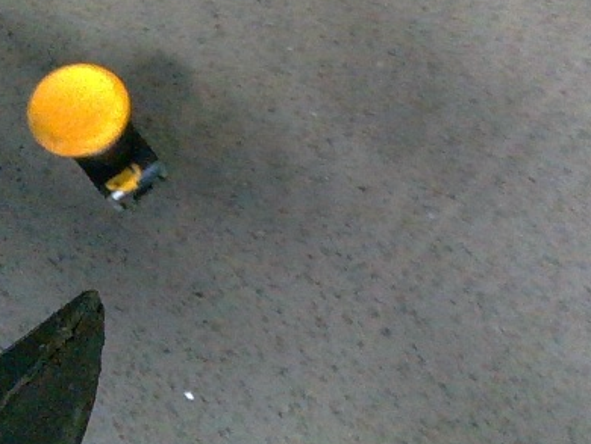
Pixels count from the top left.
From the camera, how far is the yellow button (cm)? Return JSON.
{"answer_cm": 22.1}
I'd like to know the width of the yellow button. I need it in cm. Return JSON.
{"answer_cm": 3.7}
